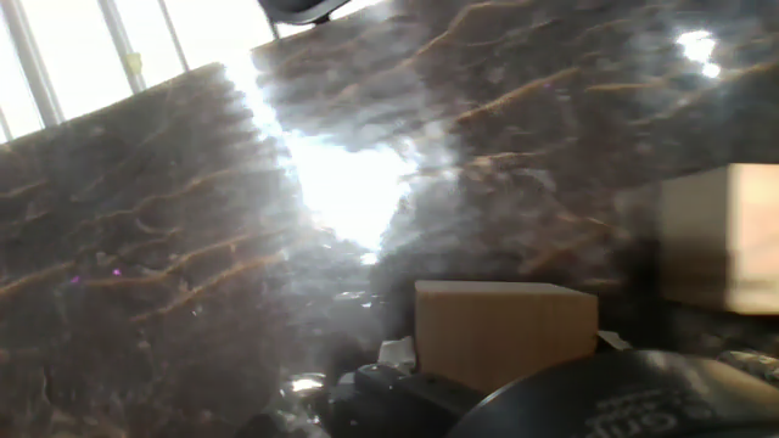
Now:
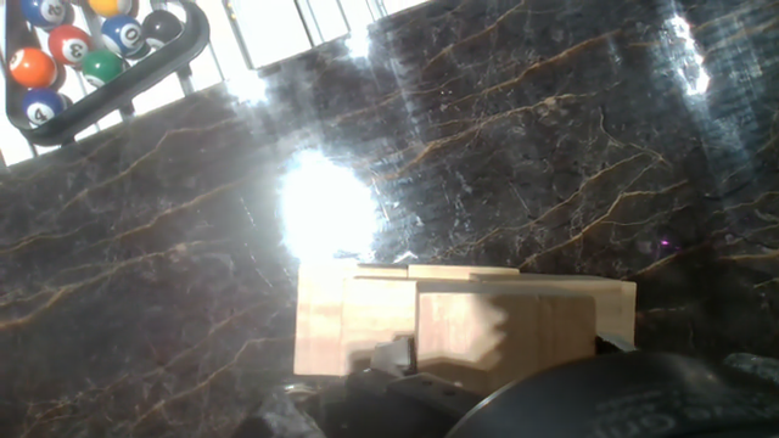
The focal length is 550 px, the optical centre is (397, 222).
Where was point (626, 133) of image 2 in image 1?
out of view
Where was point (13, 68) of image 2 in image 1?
out of view
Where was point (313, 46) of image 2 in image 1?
out of view
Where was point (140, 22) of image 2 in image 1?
out of view
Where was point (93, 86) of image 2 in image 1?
out of view
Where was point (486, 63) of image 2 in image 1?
out of view
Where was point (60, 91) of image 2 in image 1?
out of view
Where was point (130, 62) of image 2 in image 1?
out of view
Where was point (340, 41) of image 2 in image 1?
out of view
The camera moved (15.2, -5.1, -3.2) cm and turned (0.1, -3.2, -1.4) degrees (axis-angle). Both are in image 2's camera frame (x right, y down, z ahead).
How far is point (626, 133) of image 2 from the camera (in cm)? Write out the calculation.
Same point in image 1: out of view, so can't triangulate
Depth by eye ≈ 35.5 cm
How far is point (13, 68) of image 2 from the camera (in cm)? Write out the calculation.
Same point in image 1: out of view, so can't triangulate
Depth by eye ≈ 34.7 cm
